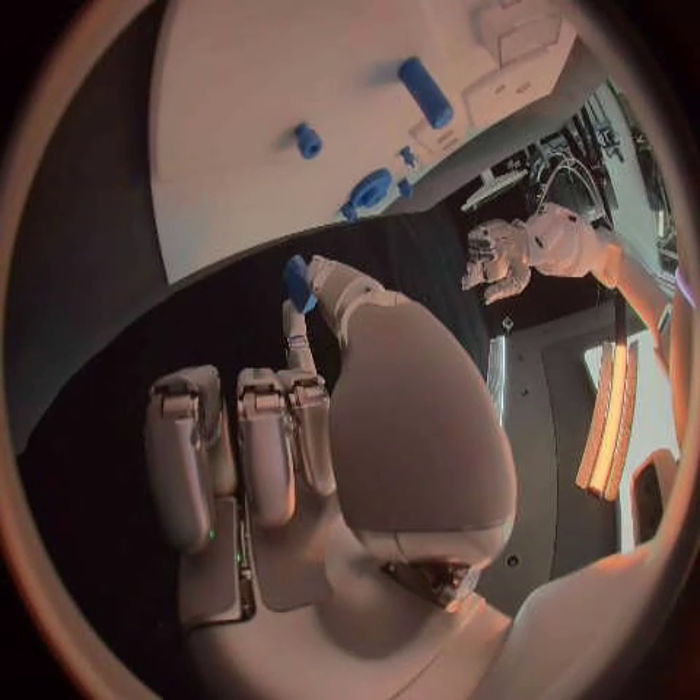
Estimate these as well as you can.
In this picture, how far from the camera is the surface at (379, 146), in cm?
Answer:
15.8 centimeters.
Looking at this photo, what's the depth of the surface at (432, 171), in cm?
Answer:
29.6 centimeters.
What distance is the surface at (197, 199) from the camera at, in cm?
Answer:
9.0 centimeters.
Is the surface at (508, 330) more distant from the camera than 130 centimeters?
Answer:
Yes.
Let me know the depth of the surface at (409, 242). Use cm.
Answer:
115.0 centimeters.
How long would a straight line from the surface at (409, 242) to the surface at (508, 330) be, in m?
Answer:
2.103 meters.
